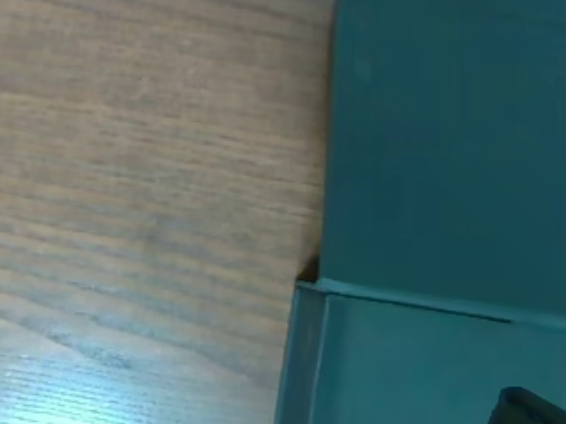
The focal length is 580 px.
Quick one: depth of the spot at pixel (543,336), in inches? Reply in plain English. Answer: Along the camera's viewing axis, the spot at pixel (543,336) is 12.8 in out.
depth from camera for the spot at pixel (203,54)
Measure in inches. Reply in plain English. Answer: The range from the camera to the spot at pixel (203,54) is 12.6 in.
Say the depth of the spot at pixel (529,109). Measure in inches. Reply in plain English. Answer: Seen from the camera, the spot at pixel (529,109) lies at a depth of 12.1 in.
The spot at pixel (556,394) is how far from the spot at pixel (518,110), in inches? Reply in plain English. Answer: The 3D distance between the spot at pixel (518,110) and the spot at pixel (556,394) comes to 6.0 in.
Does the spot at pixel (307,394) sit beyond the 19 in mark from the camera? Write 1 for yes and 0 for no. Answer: 0
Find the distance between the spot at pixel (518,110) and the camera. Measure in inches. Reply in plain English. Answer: The distance from the camera to the spot at pixel (518,110) is 12.0 in.
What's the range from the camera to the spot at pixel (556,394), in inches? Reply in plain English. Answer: Seen from the camera, the spot at pixel (556,394) lies at a depth of 12.7 in.
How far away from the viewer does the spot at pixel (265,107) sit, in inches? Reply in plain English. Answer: The camera sees the spot at pixel (265,107) at a depth of 12.7 in.
